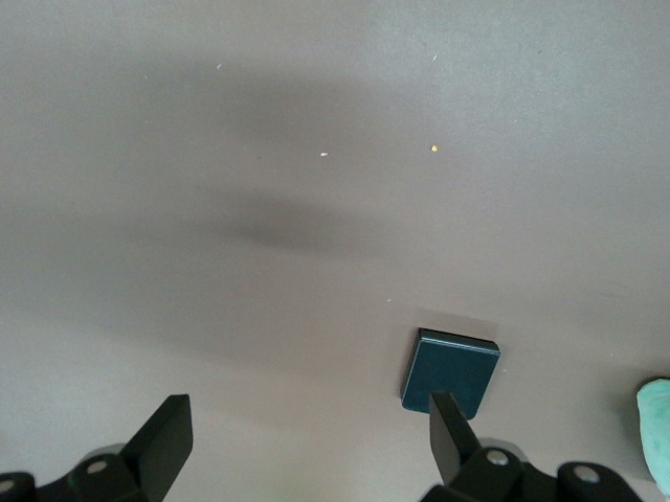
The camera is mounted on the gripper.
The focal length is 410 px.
Operator: Any idea how far the spot at pixel [22, 481] is from the spot at pixel [48, 44], in millimetres? Return JSON.
Robot: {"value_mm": 320}
Operator: Tell me if the spot at pixel [48, 44] is beyond 100 millimeters from the camera. Return JSON.
Robot: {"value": true}
Operator: Which is closer to where the photo was taken from, the spot at pixel [22, 481] or the spot at pixel [40, 364]? Return JSON.
Robot: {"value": "spot at pixel [22, 481]"}
Operator: Of the spot at pixel [161, 127] and the spot at pixel [603, 28], which is a longer way from the camera? Return JSON.
Robot: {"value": "spot at pixel [161, 127]"}
Operator: please estimate depth for the spot at pixel [287, 395]
(Unit: millimetres) Return JSON.
Robot: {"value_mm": 406}
Operator: Could you estimate how far the spot at pixel [271, 264] is from the camera, in millimetres? Return JSON.
Robot: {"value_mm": 349}
Operator: Work out how far the spot at pixel [271, 264] is from the spot at pixel [40, 364]. (Unit: millimetres) Return JSON.
Robot: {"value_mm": 291}
